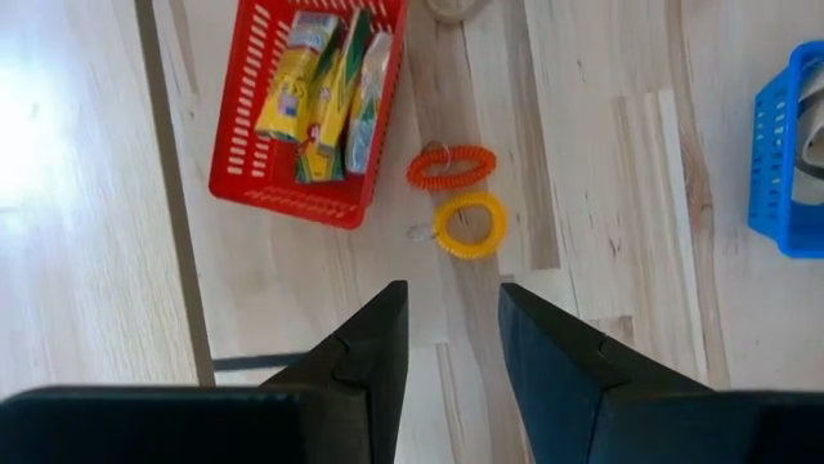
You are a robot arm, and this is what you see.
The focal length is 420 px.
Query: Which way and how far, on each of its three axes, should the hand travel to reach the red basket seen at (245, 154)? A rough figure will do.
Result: 14cm to the left, 1cm up and 21cm forward
